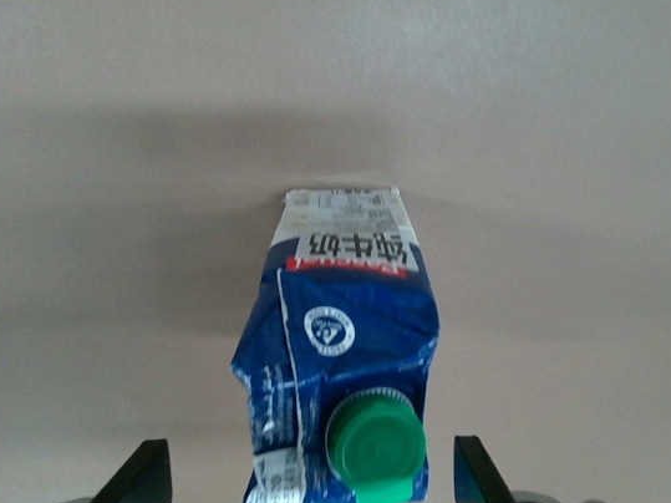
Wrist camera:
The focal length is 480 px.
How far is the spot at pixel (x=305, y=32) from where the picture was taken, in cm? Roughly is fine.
29 cm

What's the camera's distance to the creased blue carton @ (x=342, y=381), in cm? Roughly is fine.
14 cm

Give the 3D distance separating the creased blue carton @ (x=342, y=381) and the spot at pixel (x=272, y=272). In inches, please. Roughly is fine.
2 in

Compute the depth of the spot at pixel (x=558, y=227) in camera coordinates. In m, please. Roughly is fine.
0.33 m

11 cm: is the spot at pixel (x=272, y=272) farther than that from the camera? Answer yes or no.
yes

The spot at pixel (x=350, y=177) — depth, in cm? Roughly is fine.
32 cm

